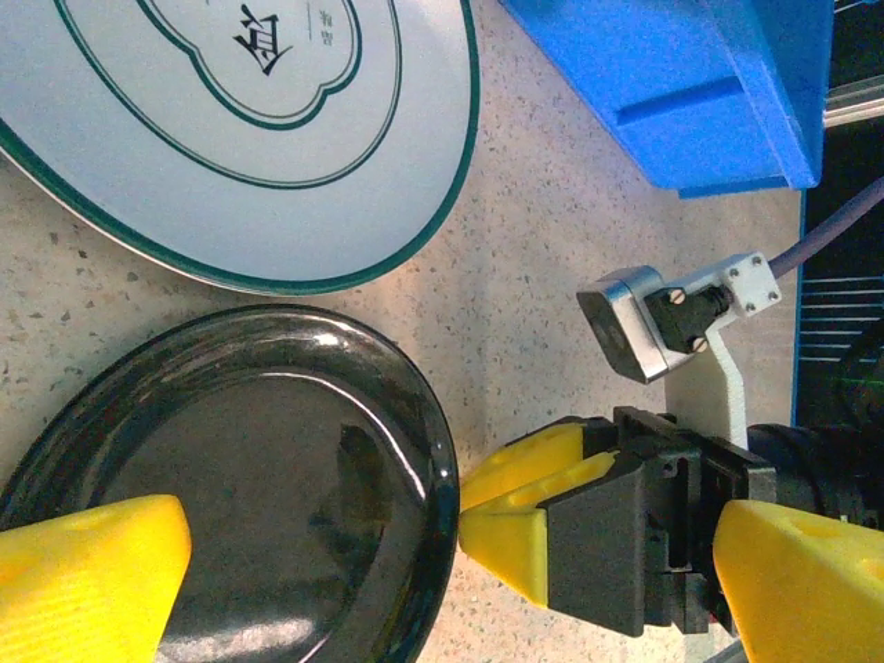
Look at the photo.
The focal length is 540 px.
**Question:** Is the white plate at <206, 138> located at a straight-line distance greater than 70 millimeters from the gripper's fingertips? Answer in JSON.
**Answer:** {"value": true}

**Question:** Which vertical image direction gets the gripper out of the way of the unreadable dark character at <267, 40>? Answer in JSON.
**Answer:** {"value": "down"}

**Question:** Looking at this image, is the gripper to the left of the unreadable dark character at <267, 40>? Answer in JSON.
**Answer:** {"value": false}

